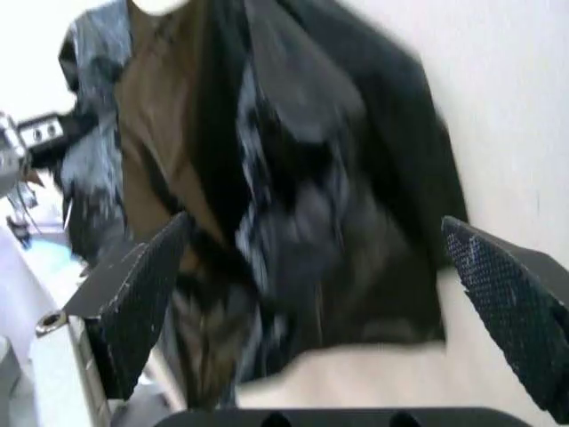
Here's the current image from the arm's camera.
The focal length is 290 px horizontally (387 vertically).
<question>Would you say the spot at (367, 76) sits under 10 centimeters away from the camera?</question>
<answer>no</answer>
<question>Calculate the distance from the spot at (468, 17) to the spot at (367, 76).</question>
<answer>0.102 meters</answer>
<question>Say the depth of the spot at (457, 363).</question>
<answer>0.410 meters</answer>
